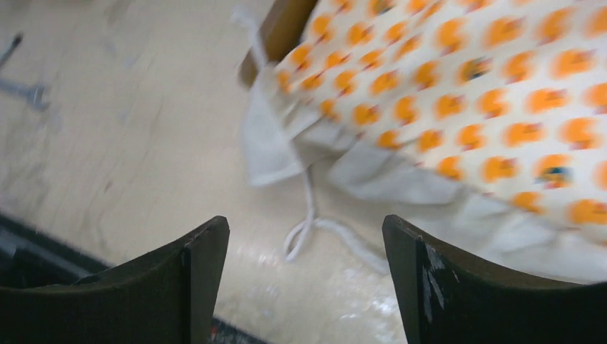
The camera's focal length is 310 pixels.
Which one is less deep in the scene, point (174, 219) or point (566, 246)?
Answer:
point (566, 246)
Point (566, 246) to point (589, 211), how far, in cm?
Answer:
2.1 cm
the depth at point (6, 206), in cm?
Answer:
42.8 cm
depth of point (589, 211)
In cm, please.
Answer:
14.9 cm
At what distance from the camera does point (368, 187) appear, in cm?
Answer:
20.4 cm
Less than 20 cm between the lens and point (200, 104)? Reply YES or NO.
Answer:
NO
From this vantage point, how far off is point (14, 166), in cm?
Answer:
42.7 cm
